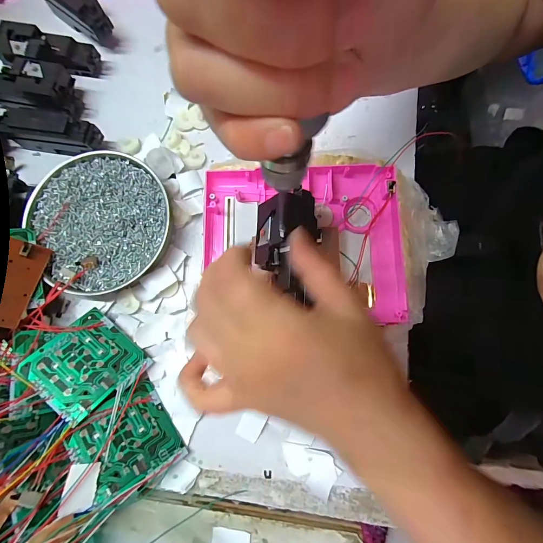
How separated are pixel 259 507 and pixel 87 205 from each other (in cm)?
31.6

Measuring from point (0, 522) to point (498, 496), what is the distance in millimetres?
308

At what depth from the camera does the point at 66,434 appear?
23.5 cm

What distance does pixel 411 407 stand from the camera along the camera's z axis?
15.6 centimetres

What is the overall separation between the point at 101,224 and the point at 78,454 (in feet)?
0.649

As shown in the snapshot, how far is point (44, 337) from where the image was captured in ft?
0.842

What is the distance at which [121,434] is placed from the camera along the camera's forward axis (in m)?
0.250

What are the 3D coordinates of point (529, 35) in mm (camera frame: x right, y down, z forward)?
(196, -180, 231)

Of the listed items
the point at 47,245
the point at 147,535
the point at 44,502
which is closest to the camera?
the point at 44,502

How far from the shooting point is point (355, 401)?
147mm

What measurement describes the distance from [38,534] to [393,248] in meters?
0.323

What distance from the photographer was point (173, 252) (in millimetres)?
295

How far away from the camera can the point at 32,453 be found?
0.730ft

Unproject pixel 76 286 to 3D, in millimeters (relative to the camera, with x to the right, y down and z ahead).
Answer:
(-179, 14, 278)

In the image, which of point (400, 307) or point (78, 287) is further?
point (78, 287)

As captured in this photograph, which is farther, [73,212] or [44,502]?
[73,212]

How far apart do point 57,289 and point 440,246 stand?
33.6 cm

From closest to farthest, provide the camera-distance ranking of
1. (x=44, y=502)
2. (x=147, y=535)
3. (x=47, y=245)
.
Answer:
1. (x=44, y=502)
2. (x=147, y=535)
3. (x=47, y=245)

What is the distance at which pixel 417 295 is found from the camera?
246 millimetres

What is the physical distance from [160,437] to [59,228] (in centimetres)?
21.5

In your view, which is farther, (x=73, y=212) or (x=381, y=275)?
(x=73, y=212)

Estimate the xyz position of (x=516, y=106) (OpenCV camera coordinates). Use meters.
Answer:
(0.476, -0.321, 0.588)

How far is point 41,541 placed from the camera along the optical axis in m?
0.198
